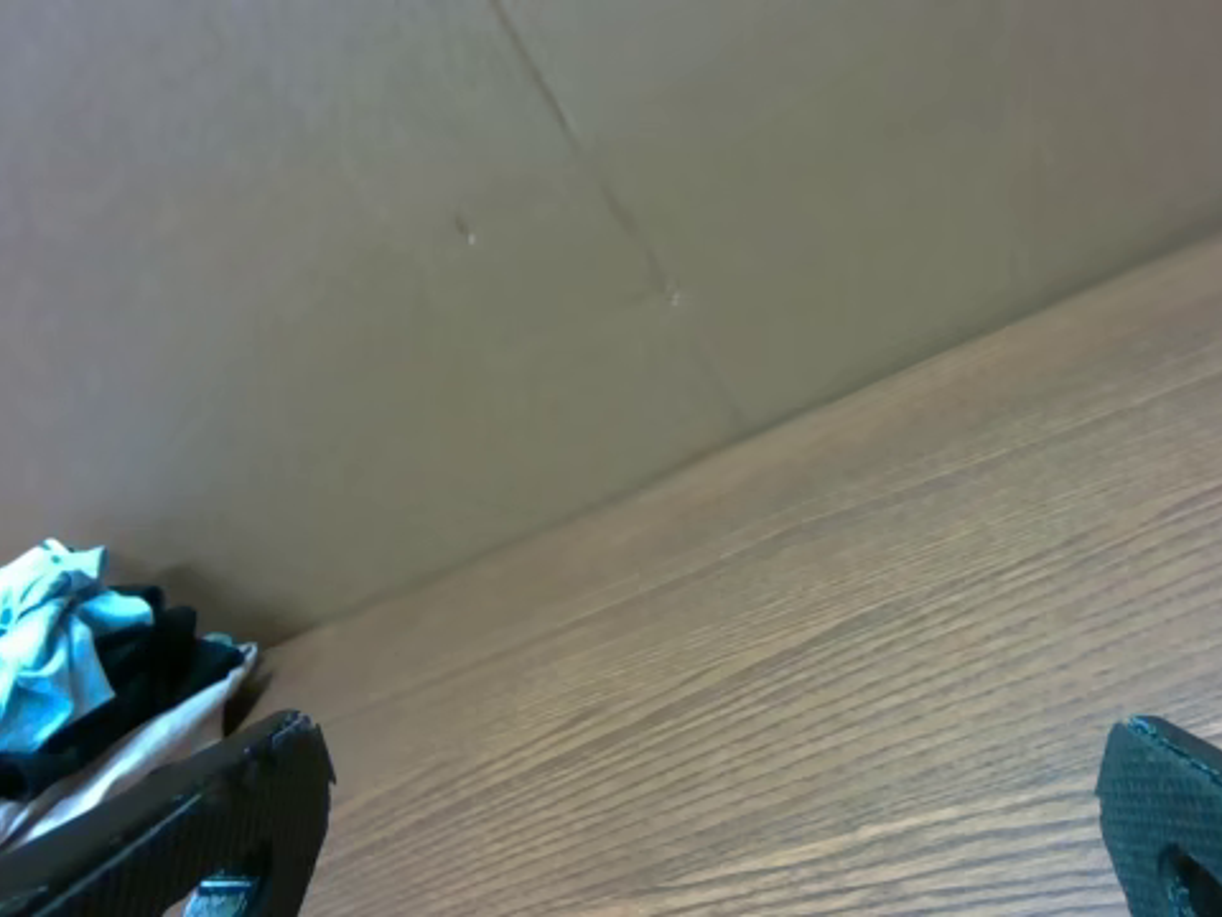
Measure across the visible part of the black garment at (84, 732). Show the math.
True span ≈ 17.6 cm
Edges: (26, 798), (193, 613)
Apparent span = √((193 − 26)² + (798 − 613)²) = 249 px
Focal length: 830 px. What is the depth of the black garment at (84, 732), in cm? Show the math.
Depth = focal length × true span ÷ apparent span = 830 × 17.6 ÷ 249 = 58.7 cm
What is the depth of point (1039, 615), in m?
0.347
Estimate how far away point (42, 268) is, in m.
0.597
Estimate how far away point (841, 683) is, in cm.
37.2
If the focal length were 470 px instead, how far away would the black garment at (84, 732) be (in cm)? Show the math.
Depth = focal length × true span ÷ apparent span = 470 × 17.6 ÷ 249 = 33.2 cm
